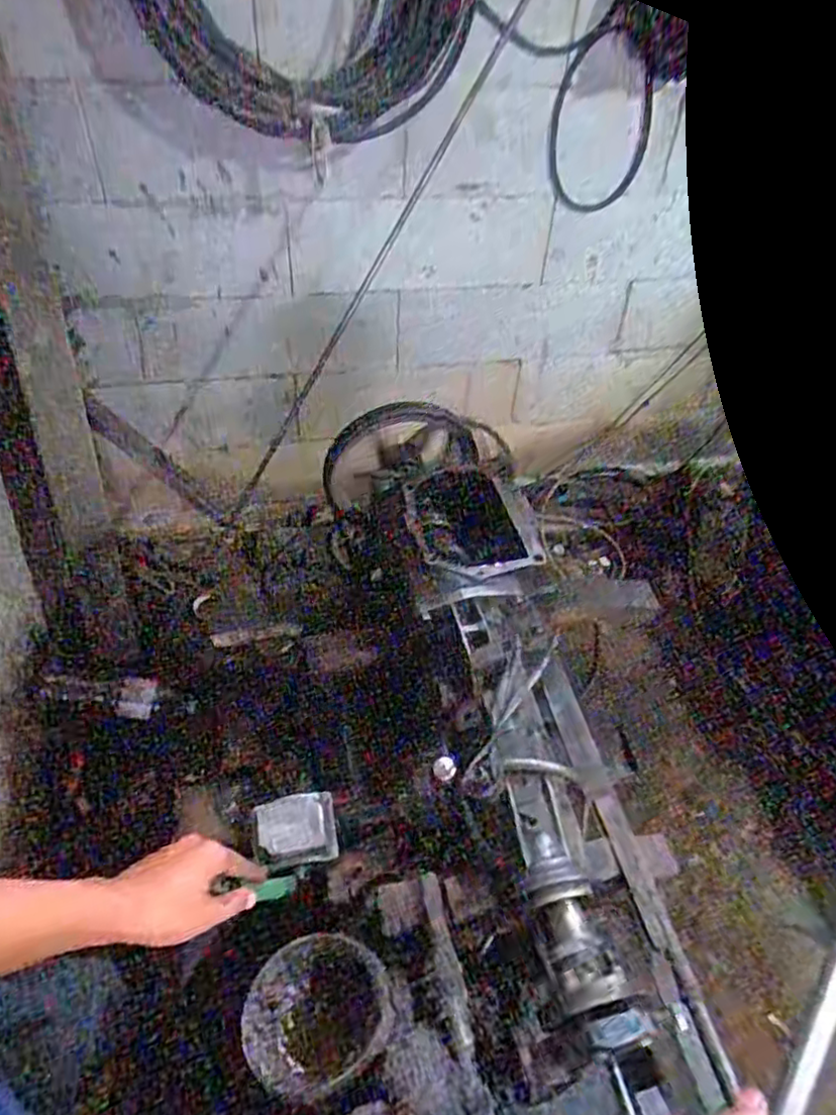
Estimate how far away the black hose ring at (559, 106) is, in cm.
137.2
